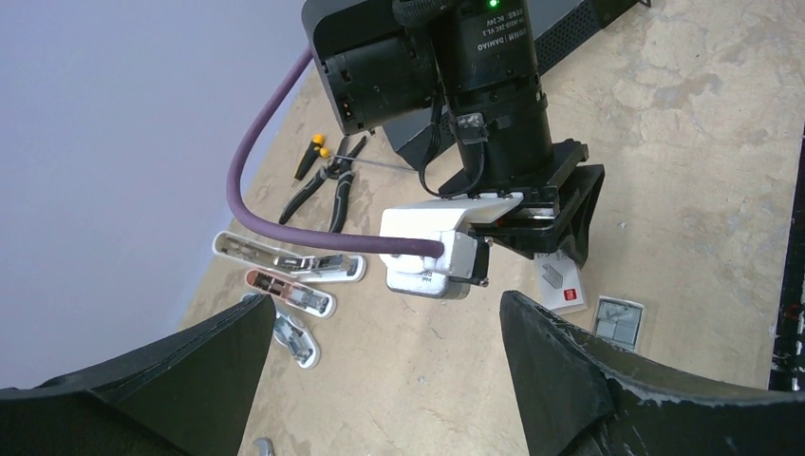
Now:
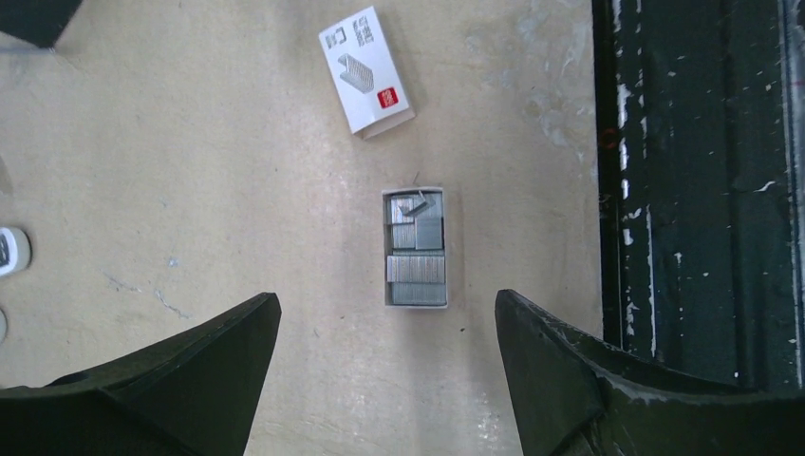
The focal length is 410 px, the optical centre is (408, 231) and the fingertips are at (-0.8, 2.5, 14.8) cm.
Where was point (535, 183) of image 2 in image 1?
[719, 324]
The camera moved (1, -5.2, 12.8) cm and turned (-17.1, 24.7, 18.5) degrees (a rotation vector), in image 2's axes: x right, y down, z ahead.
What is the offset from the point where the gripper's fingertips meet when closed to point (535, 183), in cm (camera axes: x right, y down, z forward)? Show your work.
Match in image 1: (719, 324)
Lens distortion: small
With the camera's turn undone = (719, 324) rotated by (17.1, -24.7, -18.5) degrees = (494, 135)
Parallax in y = 135 - 183 = -48 px
Pixels from centre = 135 - 231 = -96 px
Depth = (focal length × move down - pixels from centre × move ahead) / parallax = (410 × (-5.2) - (-96) × 12.8) / (-48) = (-2132 - (-1228.8)) / (-48) = -903.2 / (-48) = 18.8 cm
Right of the camera = (x - centre x) × depth / focal length = (535 - 408) × 18.8 / 410 = 5.8 cm
Down from the camera = (y - centre y) × depth / focal length = (183 - 231) × 18.8 / 410 = -2.2 cm
From the fingertips = (right, down, depth) - fingertips = (5.8, -2.2, 18.8) - (-0.8, 2.5, 14.8) = (6.6, -4.7, 4.0) cm
If I closed now, would that point be between the fingertips? no
